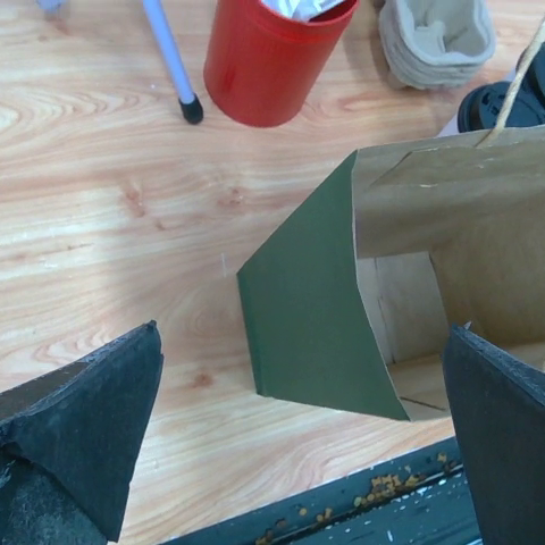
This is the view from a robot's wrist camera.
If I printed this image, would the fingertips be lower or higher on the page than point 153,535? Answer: higher
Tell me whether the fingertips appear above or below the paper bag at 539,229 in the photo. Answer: below
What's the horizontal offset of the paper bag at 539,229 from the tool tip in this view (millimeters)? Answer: right by 176
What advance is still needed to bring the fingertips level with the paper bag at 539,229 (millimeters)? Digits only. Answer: 178
